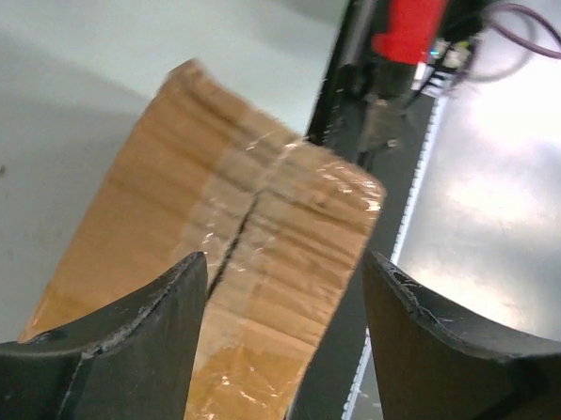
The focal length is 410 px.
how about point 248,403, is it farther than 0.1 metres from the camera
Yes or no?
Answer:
yes
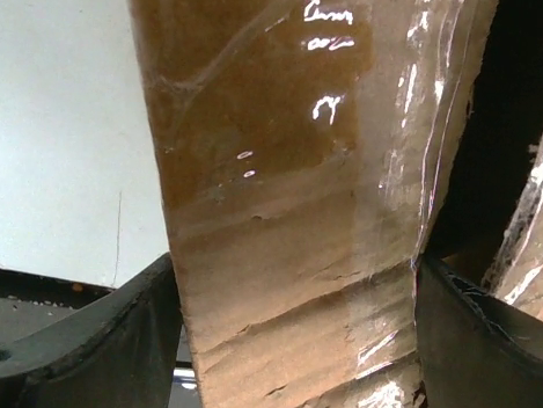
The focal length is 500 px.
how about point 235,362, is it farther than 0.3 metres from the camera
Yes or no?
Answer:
no
